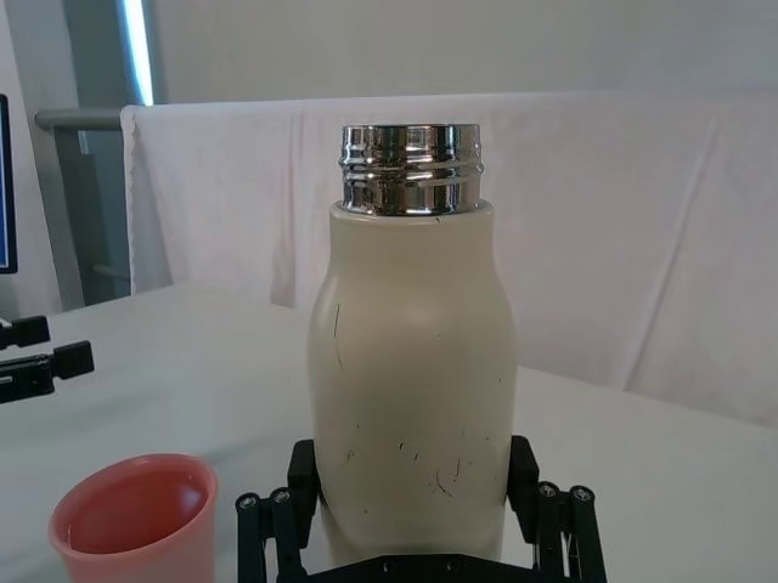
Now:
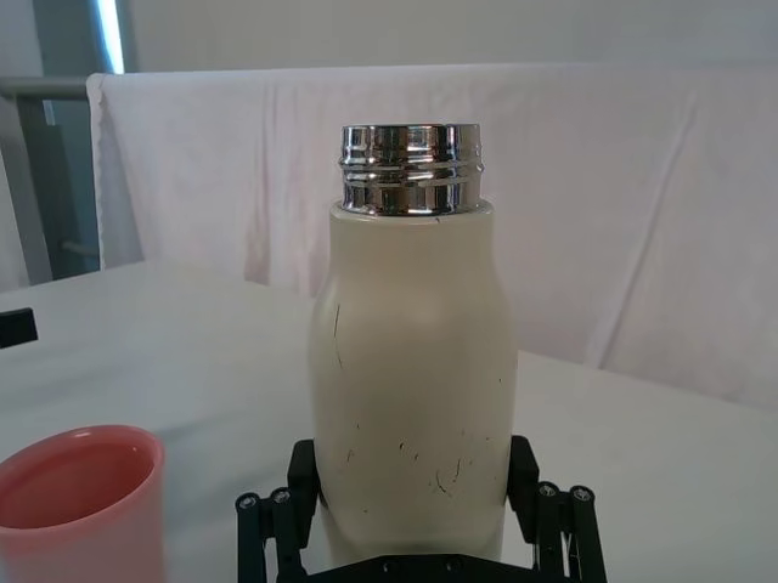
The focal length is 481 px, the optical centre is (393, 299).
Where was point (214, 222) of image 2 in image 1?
[241, 247]
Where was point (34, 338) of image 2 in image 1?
[91, 369]
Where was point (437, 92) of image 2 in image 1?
[459, 121]
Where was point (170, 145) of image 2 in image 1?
[199, 172]
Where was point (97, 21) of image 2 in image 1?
[129, 55]
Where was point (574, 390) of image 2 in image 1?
[602, 413]
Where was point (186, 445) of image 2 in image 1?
[226, 469]
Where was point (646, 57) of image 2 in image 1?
[664, 81]
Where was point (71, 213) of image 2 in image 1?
[102, 237]
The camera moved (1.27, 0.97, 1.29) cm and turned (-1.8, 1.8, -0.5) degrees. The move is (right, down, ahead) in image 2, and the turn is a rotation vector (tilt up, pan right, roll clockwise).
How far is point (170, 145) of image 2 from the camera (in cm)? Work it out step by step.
Match in image 1: (199, 172)
Lens distortion: small
Without the rotation = (199, 172) rotated by (1.8, -1.8, 0.5) degrees = (181, 152)
Disparity in x = 181 - 170 = 11 px
Pixels from centre = 181 - 393 = -212 px
Depth = (focal length · move right - pixels from centre · move ahead) / disparity = (481 · 1.27 - (-212) · 1.29) / 11 = (610.87 - (-273.48)) / 11 = 884.35 / 11 = 80.4 cm
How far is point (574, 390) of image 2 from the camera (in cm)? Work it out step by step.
Match in image 1: (602, 413)
Lens distortion: small
Without the rotation = (602, 413) rotated by (1.8, -1.8, 0.5) degrees = (582, 398)
Disparity in x = 582 - 574 = 8 px, too small to triangulate
Estimated depth ≈ 45.8 cm
